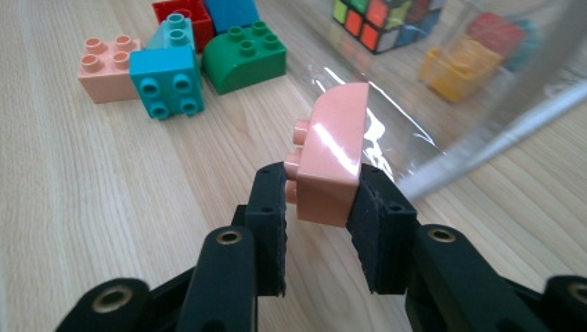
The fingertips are 3.8 cm off the work surface.
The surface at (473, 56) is 2.2 cm above the work surface.
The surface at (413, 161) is 0.0 cm above the work surface.
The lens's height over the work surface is 13.5 cm.
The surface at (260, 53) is 1.9 cm above the work surface.
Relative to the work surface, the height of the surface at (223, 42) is 1.9 cm.
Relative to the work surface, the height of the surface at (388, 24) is 2.5 cm.
